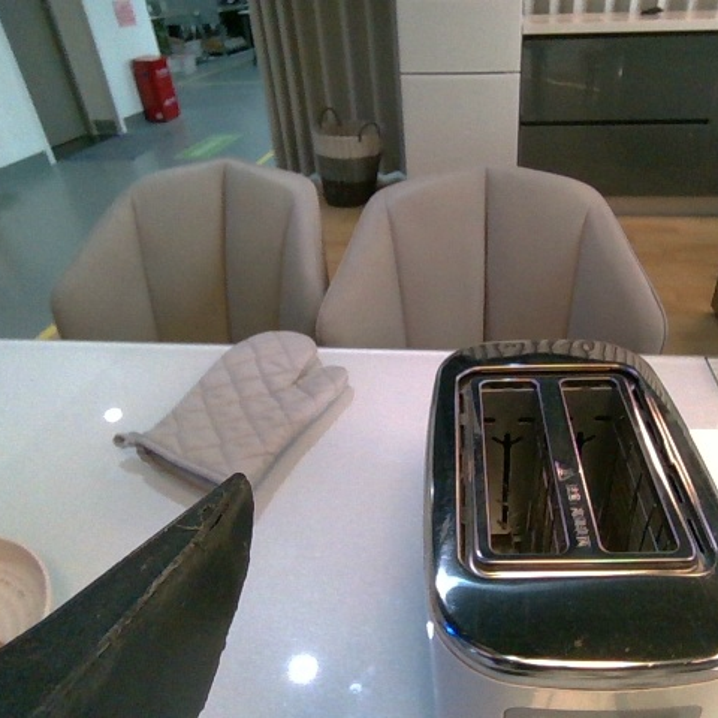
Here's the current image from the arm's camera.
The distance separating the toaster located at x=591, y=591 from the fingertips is 187 millimeters.
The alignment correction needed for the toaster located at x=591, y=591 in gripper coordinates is 55 millimeters right and 147 millimeters down.
